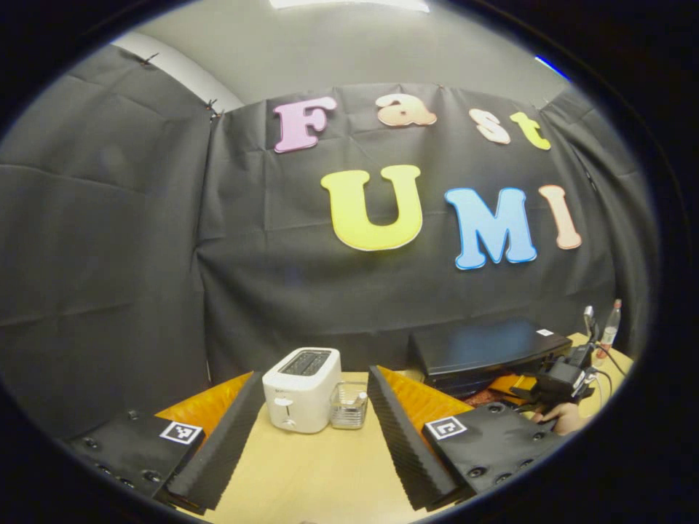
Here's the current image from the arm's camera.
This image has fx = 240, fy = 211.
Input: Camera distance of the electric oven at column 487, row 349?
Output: 0.396 meters
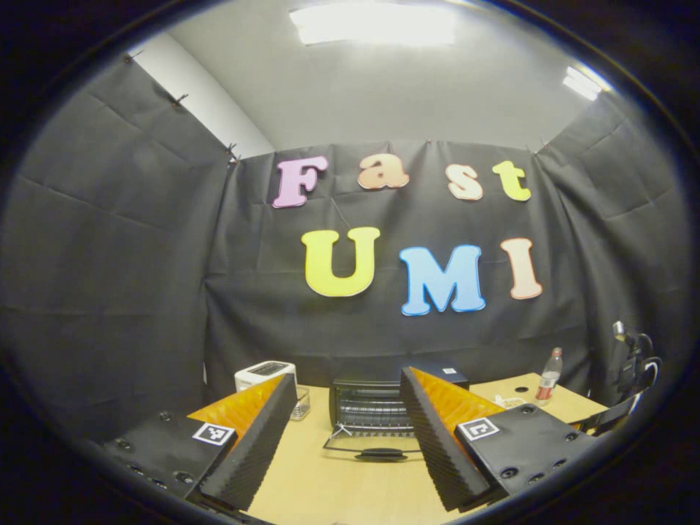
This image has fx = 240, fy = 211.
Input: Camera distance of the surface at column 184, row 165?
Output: 0.940 meters
